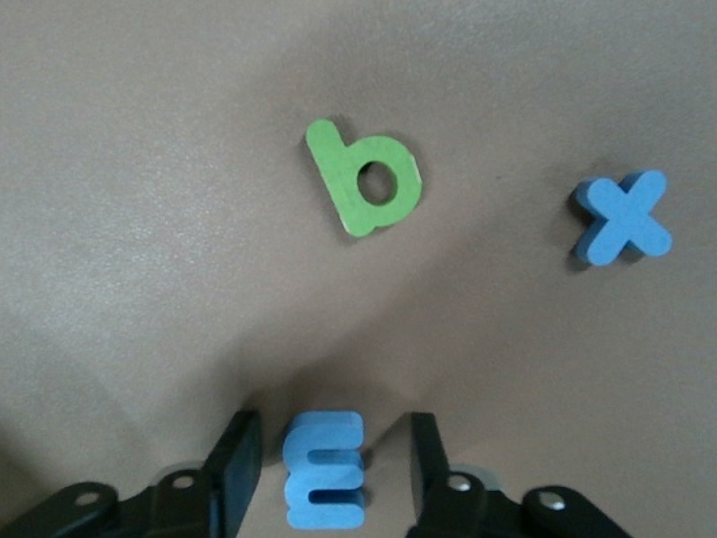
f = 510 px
The surface at column 84, row 393 appears at a camera distance of fifteen centimetres.
The surface at column 229, row 371 appears at a camera distance of fifteen centimetres.
The surface at column 678, row 126 appears at a camera distance of fourteen centimetres.
The surface at column 367, row 56 appears at a camera distance of fourteen centimetres.
